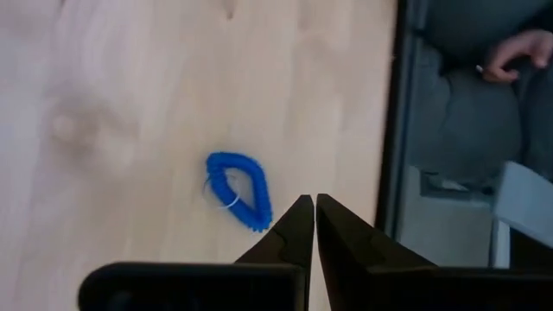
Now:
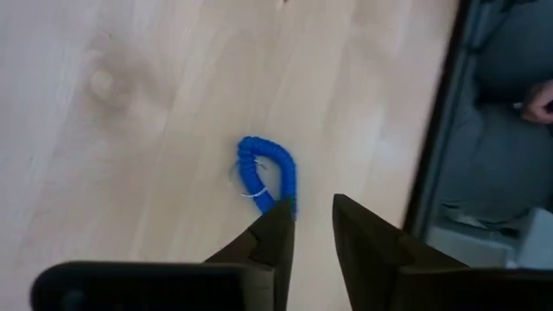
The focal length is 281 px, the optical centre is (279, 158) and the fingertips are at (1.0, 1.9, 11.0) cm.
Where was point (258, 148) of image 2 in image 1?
[225, 162]
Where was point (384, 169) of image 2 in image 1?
[350, 156]
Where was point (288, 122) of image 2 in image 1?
[250, 131]
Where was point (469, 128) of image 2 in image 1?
[436, 96]
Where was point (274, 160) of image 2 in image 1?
[242, 169]
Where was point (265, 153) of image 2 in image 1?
[233, 165]
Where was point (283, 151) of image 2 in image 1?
[250, 160]
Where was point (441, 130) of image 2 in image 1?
[400, 111]
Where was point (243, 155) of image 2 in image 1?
[213, 171]
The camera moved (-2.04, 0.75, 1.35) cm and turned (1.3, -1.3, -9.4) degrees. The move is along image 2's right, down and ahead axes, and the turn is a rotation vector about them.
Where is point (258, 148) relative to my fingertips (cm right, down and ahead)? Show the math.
In image 1: (225, 162)
Lens distortion: small
With the camera's turn undone = (225, 162) rotated by (-1.3, 1.3, 9.4) degrees = (231, 160)
Parallax in x = 231 - 258 = -27 px
Pixels from centre = 231 - 279 = -48 px
Depth = (focal length × move right - pixels from centre × move ahead) / parallax = (281 × (-2.04) - (-48) × 1.35) / (-27) = (-573.24 - (-64.8)) / (-27) = -508.44 / (-27) = 18.8 cm
Right of the camera = (x - centre x) × depth / focal length = (258 - 279) × 18.8 / 281 = -1.4 cm
Down from the camera = (y - centre y) × depth / focal length = (148 - 158) × 18.8 / 281 = -0.7 cm
From the fingertips = (right, down, depth) - fingertips = (-1.4, -0.7, 18.8) - (1.0, 1.9, 11.0) = (-2.4, -2.6, 7.8) cm
Would closing now pinch that exact spot? no
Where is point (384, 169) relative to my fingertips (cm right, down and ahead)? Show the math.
In image 1: (350, 156)
Lens distortion: small
With the camera's turn undone = (350, 156) rotated by (-1.3, 1.3, 9.4) degrees = (356, 175)
Parallax in x = 356 - 384 = -28 px
Pixels from centre = 356 - 279 = 77 px
Depth = (focal length × move right - pixels from centre × move ahead) / parallax = (281 × (-2.04) - 77 × 1.35) / (-28) = (-573.24 - 103.95) / (-28) = -677.19 / (-28) = 24.2 cm
Right of the camera = (x - centre x) × depth / focal length = (384 - 279) × 24.2 / 281 = 9.0 cm
Down from the camera = (y - centre y) × depth / focal length = (169 - 158) × 24.2 / 281 = 0.9 cm
From the fingertips = (right, down, depth) - fingertips = (9.0, 0.9, 24.2) - (1.0, 1.9, 11.0) = (8.0, -1.0, 13.2) cm
Would closing now pinch that exact spot? no
